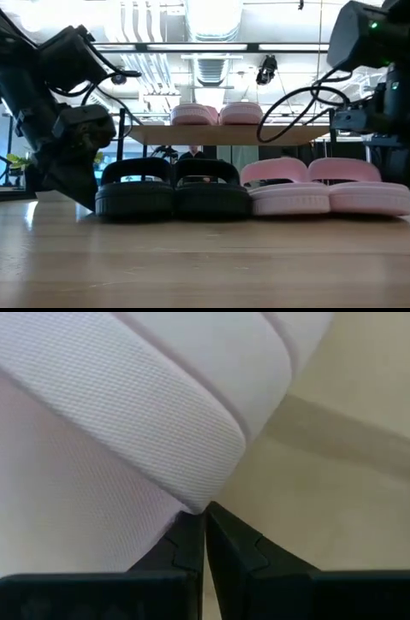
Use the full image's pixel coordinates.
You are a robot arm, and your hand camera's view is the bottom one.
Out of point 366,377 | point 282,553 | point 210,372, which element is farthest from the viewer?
point 366,377

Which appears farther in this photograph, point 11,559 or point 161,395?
point 11,559

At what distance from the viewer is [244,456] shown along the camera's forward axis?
123mm

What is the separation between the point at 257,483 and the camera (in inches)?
4.93

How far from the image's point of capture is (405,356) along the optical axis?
118mm

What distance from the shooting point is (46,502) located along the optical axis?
0.124m

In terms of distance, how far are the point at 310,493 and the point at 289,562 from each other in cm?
6.8

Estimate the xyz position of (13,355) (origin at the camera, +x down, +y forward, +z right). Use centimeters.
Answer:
(-3.3, 7.8, -5.7)

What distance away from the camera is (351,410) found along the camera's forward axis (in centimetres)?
12.1

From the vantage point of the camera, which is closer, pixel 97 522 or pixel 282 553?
pixel 282 553

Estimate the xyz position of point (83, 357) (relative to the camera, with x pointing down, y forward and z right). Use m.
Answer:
(-0.033, 0.082, -0.037)

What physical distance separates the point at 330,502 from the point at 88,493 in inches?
4.25

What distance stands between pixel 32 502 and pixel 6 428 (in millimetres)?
36

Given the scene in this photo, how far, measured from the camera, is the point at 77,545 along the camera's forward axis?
0.129 meters

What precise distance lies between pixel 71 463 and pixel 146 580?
104 millimetres

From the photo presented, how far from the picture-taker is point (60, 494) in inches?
4.88

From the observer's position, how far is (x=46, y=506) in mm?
125
